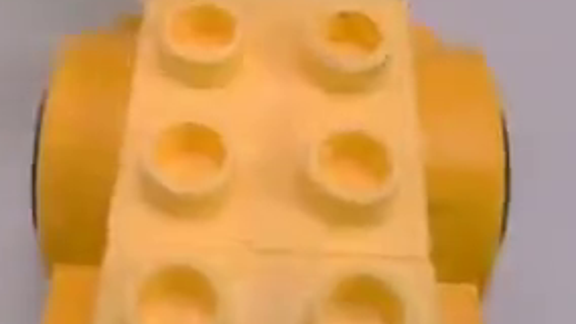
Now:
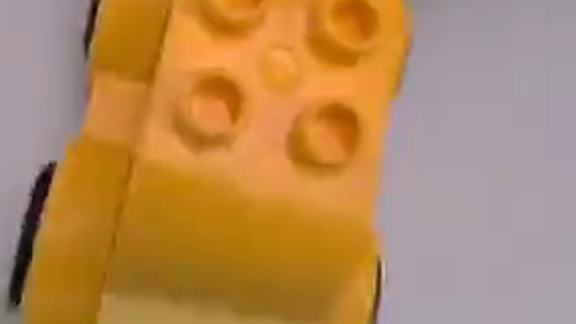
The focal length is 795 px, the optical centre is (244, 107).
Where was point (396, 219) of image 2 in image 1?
out of view
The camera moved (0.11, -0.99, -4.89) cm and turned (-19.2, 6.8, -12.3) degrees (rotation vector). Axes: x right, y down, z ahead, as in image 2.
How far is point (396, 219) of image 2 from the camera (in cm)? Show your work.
Same point in image 1: out of view, so can't triangulate
Depth by eye ≈ 17.0 cm
